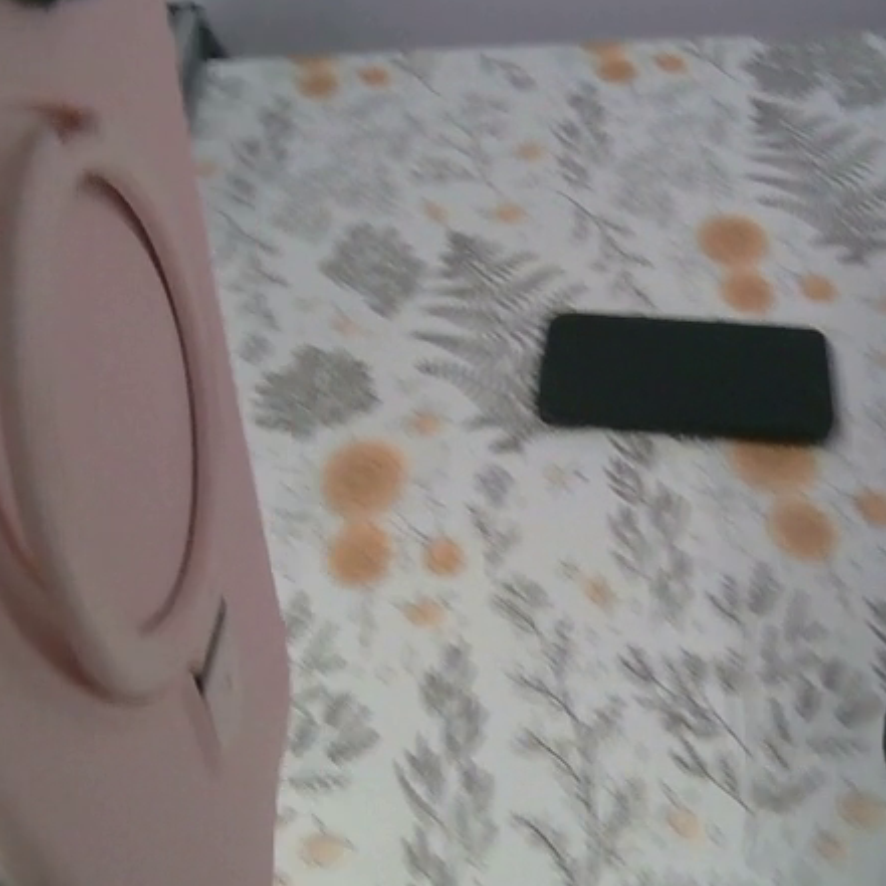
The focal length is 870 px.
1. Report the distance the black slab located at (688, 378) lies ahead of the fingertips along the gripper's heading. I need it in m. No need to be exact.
The black slab located at (688, 378): 0.33 meters.
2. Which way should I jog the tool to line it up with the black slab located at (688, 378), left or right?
Right, judging by the image.
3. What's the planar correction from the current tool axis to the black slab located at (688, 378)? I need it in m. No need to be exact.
Move 0.07 meters right and 0.10 meters down.
